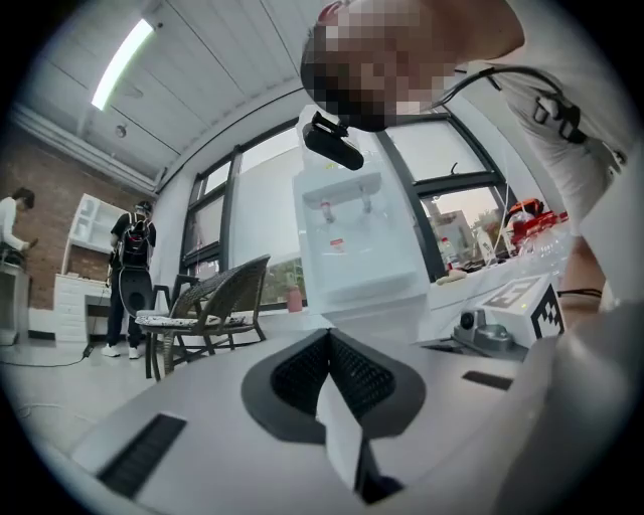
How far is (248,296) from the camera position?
1.941ft

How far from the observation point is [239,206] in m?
1.499

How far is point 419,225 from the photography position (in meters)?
0.869

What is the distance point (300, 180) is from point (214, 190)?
188.6 centimetres

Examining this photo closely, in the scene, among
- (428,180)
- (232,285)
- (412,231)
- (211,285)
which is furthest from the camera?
(428,180)

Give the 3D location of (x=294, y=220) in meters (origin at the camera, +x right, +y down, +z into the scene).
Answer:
(-0.255, -0.292, 1.244)

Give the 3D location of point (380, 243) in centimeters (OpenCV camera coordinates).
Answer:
(14.5, -3.0, 37.7)

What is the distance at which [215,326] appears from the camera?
33.8 cm

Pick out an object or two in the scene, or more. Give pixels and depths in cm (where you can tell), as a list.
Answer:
- white water dispenser (354, 240)
- wicker chair (216, 303): 33.7 cm

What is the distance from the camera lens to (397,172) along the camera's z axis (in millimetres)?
975

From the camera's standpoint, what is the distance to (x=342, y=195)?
43.6 centimetres

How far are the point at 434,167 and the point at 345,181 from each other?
1104 mm

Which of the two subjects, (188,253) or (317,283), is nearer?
(317,283)

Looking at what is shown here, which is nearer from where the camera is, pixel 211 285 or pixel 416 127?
pixel 211 285

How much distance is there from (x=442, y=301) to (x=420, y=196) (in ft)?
2.560

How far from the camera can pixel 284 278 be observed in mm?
1169

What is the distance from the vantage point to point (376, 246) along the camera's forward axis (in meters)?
0.379

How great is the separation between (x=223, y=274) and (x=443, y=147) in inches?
75.94
